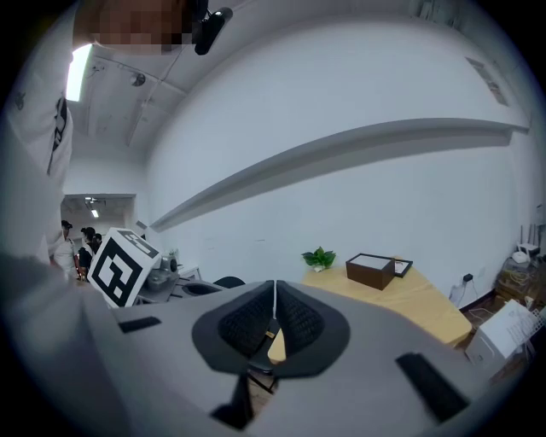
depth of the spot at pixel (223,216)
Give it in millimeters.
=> About 1155 millimeters.
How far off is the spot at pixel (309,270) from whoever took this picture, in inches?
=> About 32.7 inches.
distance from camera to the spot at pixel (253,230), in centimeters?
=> About 102.0 centimeters.
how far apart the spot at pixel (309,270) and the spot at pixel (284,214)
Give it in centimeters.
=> About 42.8 centimeters.
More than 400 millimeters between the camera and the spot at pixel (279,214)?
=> Yes.
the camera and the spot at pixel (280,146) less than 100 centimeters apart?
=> Yes.
